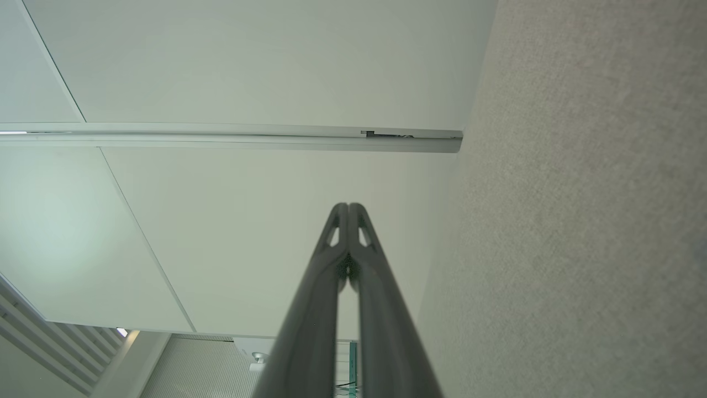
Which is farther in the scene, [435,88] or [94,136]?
[94,136]

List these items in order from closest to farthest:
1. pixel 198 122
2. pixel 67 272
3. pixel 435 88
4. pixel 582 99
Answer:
pixel 582 99 < pixel 435 88 < pixel 198 122 < pixel 67 272

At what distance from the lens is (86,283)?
111.6cm

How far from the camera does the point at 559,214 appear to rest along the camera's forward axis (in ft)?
0.600

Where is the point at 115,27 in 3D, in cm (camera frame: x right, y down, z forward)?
(-53.3, -38.0, 57.8)

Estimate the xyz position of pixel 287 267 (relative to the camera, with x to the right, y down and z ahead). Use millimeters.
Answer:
(-247, 270, 1022)

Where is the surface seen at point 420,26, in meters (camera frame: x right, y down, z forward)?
(0.142, -0.358, 0.563)

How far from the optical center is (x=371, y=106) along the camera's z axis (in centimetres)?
66.7

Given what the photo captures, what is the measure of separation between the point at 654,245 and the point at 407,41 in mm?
583

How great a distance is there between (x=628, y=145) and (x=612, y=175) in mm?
18

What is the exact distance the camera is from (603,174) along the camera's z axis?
0.491 ft

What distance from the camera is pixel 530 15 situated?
0.224 metres

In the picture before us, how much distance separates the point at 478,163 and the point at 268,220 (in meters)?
0.721

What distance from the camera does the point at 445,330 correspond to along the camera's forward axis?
41.1 cm

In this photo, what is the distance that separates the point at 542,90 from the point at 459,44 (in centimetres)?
45.8

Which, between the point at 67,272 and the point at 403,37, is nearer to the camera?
the point at 403,37

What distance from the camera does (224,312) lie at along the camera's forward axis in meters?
1.214

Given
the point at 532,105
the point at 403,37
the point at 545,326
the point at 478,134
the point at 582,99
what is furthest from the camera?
the point at 403,37

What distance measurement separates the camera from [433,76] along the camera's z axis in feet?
2.040

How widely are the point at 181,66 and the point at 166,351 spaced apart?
338.5 cm

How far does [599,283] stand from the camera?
0.151 m

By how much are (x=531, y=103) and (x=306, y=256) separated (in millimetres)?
877
